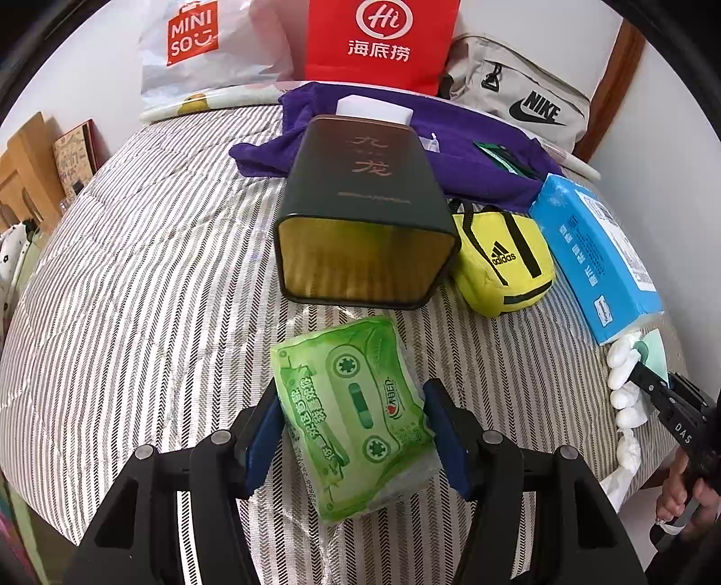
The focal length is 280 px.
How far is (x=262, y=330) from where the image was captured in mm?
140

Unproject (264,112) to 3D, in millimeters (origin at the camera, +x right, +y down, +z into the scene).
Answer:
(-124, -270, 288)

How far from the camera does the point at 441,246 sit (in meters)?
0.113

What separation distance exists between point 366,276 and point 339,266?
0.56 inches

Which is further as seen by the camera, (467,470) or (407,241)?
(407,241)

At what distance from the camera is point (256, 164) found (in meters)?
0.196

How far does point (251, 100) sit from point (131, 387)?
38.4 cm

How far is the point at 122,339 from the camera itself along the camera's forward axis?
0.124m

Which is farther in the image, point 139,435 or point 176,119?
point 176,119

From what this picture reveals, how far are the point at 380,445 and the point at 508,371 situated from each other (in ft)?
0.331

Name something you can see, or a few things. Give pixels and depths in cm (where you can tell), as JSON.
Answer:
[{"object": "white block", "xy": [373, 110], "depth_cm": 24.6}, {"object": "red bag", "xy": [378, 40]}, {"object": "Miniso bag", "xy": [198, 45]}, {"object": "grey Nike bag", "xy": [517, 99]}, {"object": "purple towel", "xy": [450, 149], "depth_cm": 27.4}, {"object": "dark box", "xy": [365, 202], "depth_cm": 10.6}]

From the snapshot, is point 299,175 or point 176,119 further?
point 176,119

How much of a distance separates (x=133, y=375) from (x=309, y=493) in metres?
0.114

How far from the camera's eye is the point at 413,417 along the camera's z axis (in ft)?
0.323

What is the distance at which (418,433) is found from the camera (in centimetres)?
9.6

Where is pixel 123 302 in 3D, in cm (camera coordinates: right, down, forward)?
(-15.2, -0.6, 13.5)

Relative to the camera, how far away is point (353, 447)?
0.301ft

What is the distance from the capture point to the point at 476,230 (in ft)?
0.579
